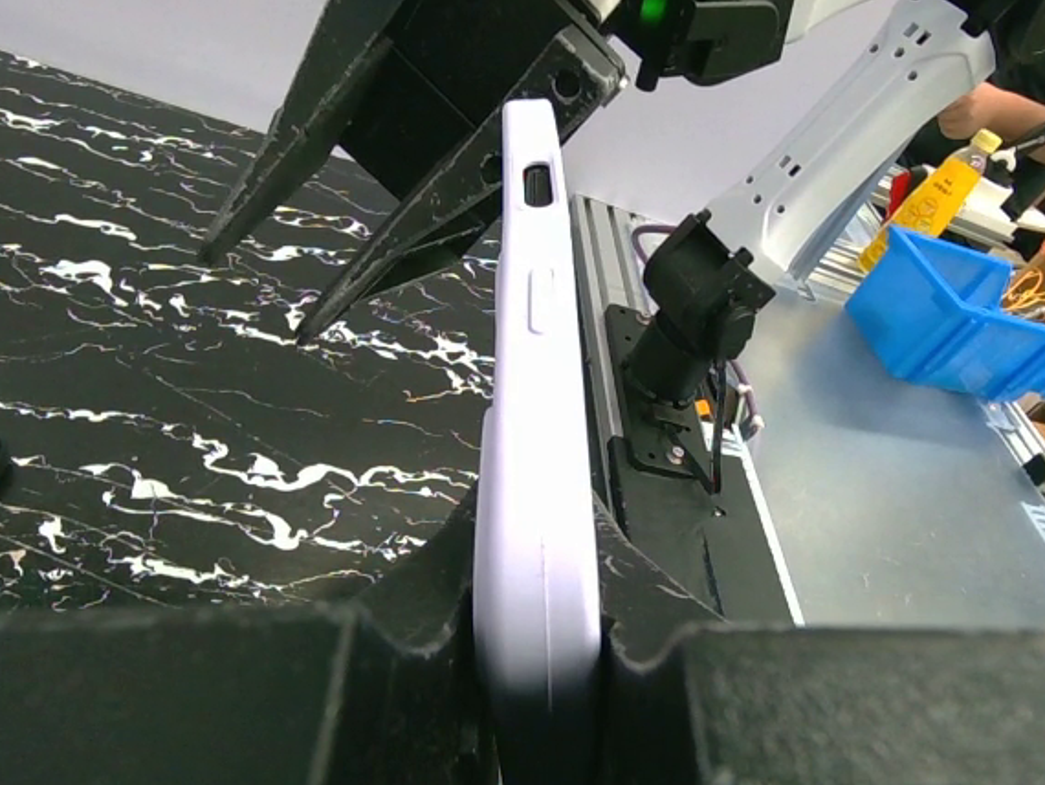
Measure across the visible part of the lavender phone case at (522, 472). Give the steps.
Physical size ~ 1.3 cm
Opposite edges: (481, 472), (589, 472)
Size in pixels = 589 - 481 = 108 px
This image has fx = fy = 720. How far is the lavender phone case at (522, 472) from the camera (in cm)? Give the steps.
Depth = focal length * physical size / size in pixels = 720 * 1.3 / 108 = 8.7 cm
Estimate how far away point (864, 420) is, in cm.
72.3
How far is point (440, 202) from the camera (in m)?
0.22
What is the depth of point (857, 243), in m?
1.07
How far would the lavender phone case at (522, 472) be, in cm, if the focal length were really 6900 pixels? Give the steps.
Depth = focal length * physical size / size in pixels = 6900 * 1.3 / 108 = 83.1 cm
